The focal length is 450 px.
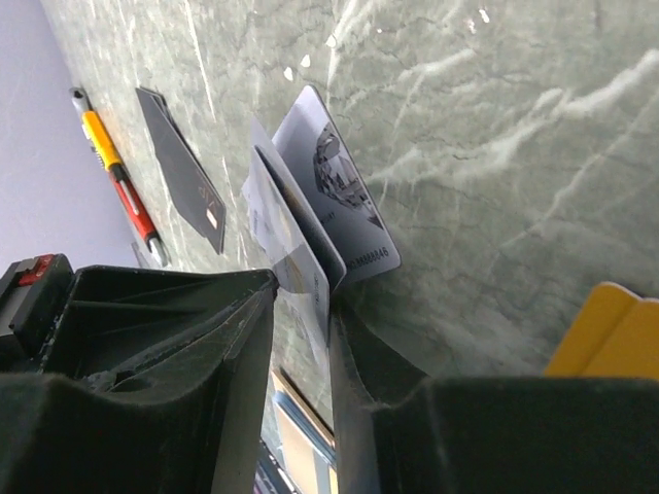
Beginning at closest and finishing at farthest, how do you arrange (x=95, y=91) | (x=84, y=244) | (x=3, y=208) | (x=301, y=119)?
(x=301, y=119) → (x=95, y=91) → (x=3, y=208) → (x=84, y=244)

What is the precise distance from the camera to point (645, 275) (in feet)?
0.217

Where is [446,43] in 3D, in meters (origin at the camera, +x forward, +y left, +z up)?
(0.078, -0.020, 0.036)

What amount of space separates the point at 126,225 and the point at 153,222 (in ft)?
1.036

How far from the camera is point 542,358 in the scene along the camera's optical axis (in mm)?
90

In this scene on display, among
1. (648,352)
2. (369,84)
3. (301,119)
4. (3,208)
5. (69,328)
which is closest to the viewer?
(648,352)

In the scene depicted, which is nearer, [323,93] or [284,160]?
[323,93]

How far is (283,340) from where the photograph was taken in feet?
0.772

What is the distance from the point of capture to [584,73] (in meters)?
0.062

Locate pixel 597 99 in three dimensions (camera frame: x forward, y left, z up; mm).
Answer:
(62, -37, 20)

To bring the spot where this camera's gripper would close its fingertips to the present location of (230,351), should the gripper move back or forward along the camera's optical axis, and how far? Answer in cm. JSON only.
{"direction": "back", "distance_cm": 5.8}

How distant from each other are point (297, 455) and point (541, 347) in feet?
0.695

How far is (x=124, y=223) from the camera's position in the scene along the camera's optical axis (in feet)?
2.398

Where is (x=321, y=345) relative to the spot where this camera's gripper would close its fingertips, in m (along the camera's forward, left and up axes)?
(0.032, -0.007, -0.022)

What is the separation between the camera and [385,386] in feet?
0.241

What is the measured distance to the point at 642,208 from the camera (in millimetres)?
63

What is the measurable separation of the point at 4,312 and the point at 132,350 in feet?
0.140

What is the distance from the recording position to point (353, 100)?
0.106 metres

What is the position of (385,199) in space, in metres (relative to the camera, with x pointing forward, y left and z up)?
(0.111, -0.014, 0.012)

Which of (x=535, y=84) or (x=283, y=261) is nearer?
(x=535, y=84)

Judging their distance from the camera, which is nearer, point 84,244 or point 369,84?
point 369,84

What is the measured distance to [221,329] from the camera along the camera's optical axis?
0.105 metres

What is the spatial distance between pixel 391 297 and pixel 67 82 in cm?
64.8

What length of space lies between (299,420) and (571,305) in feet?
0.626

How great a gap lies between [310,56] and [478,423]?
103mm

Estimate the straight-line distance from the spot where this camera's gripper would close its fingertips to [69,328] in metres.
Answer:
0.083

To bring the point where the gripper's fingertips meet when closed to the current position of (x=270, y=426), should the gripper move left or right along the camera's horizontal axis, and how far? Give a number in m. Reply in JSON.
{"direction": "left", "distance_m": 0.039}
